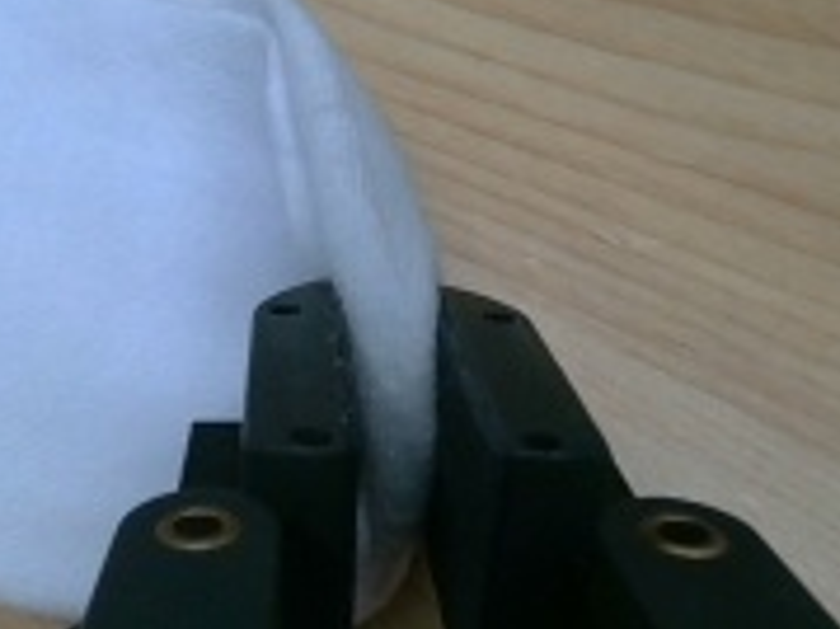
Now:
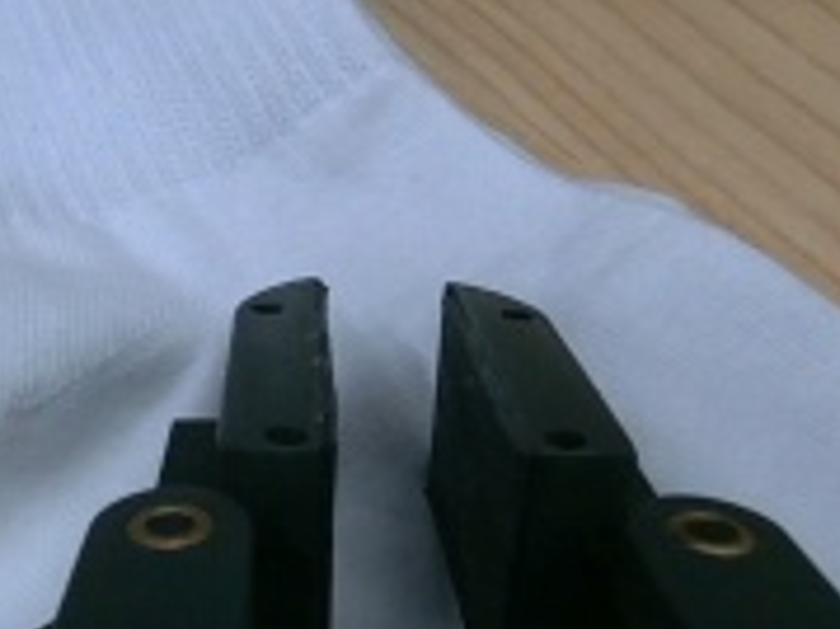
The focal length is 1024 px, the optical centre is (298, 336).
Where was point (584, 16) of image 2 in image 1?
out of view
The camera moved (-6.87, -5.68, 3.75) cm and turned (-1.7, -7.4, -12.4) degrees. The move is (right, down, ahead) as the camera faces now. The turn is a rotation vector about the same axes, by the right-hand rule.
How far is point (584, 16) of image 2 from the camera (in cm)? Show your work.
Same point in image 1: out of view, so can't triangulate
Depth ≈ 14.7 cm
